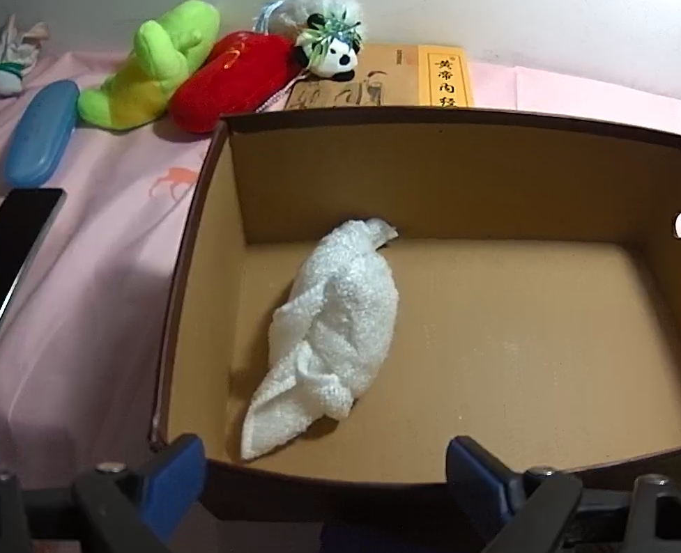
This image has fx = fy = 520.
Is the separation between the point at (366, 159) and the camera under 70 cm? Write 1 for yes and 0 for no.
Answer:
1
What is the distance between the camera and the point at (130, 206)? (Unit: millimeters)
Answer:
419 mm.
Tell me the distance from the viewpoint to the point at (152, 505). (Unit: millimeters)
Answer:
96 mm.
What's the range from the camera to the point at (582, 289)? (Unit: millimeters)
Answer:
348 mm.
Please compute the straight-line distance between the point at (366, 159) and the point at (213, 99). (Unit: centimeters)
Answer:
21.2 cm.
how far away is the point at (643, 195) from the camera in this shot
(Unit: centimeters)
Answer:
33.7 cm.
